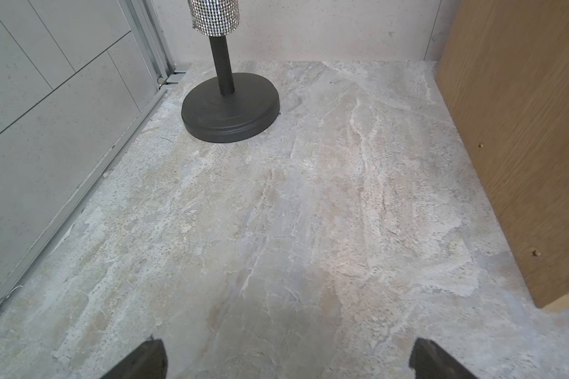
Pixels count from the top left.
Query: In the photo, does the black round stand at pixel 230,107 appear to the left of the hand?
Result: yes
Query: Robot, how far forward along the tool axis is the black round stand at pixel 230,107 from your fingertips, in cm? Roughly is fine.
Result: 24 centimeters
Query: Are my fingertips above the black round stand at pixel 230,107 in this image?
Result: no
